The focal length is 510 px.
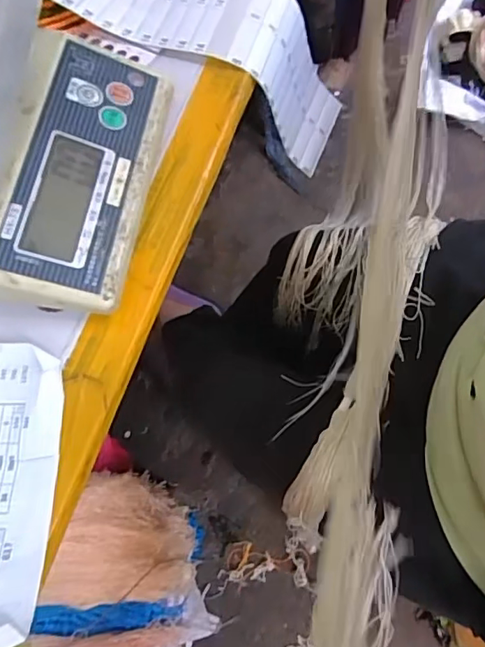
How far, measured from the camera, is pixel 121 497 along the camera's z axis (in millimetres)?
576

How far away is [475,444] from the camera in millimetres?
339

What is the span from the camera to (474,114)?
1108mm

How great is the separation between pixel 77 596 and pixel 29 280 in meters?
0.32

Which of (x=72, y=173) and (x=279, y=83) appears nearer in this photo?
(x=72, y=173)

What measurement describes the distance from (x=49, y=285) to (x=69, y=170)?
0.09 m

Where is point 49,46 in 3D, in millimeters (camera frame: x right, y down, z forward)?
(-130, -200, 420)

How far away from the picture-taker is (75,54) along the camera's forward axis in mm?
420

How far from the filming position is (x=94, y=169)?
15.78 inches

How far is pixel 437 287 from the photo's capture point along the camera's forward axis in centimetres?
48.6

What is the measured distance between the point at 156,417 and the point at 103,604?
0.52 m

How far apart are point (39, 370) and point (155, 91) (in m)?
0.23

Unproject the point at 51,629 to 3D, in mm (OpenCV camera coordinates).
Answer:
(-167, 290, 514)

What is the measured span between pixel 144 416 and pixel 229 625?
0.41 metres

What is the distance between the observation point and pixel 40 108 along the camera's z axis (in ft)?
1.32

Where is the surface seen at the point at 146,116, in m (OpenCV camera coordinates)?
(-0.064, -0.157, 0.421)

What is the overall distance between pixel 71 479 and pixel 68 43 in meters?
0.32

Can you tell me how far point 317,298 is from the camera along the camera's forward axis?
0.59 meters

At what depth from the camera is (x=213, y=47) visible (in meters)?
0.46
